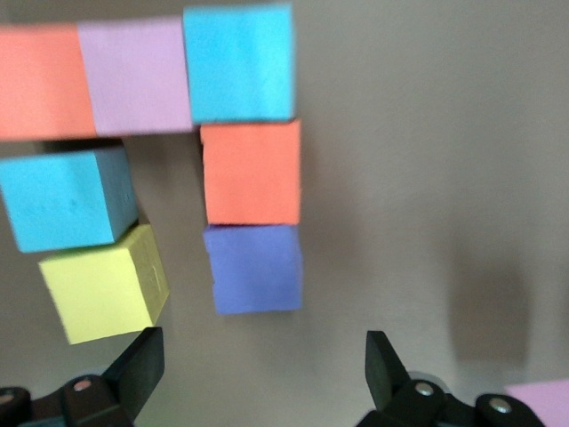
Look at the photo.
<question>The yellow cube @ (x=104, y=285) is how far from the camera, in m? Format: JSON</question>
<answer>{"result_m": 0.231}</answer>
<question>How far to the side of the end effector does the yellow cube @ (x=104, y=285) lie, in m? Format: JSON Positive means right.</question>
<answer>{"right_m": -0.113}</answer>
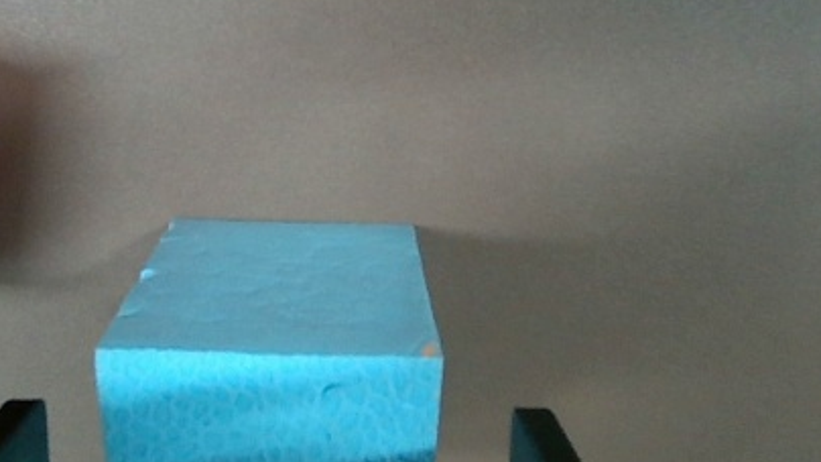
<question>The light blue cube is how far from the camera, in m? Format: JSON</question>
<answer>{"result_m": 0.132}</answer>
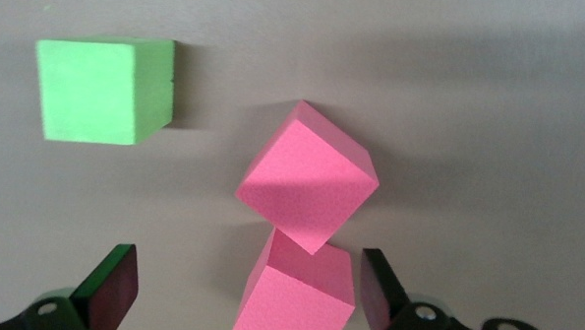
<question>The green cube is how far from the camera, in m? Format: JSON</question>
<answer>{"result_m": 0.218}</answer>
